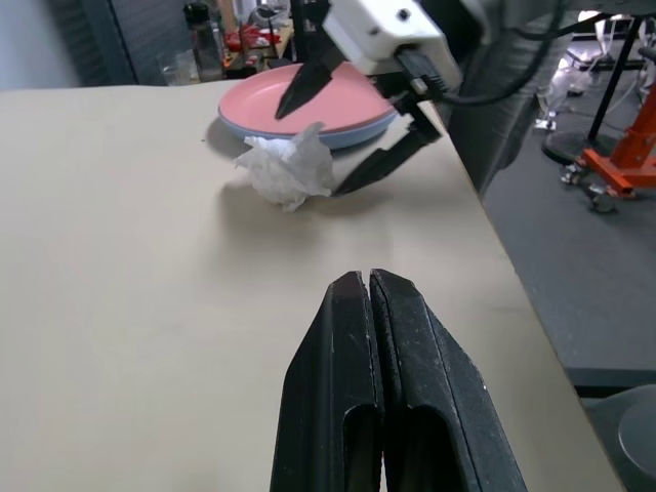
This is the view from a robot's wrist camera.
| farther object (the spot at pixel (x=455, y=202) | the spot at pixel (x=368, y=137)) | the spot at pixel (x=368, y=137) |
| farther target (the light blue plate located at (x=359, y=134), the spot at pixel (x=385, y=165)) | the light blue plate located at (x=359, y=134) |
| the light blue plate located at (x=359, y=134) distance from the spot at pixel (x=385, y=165) | 0.091 m |
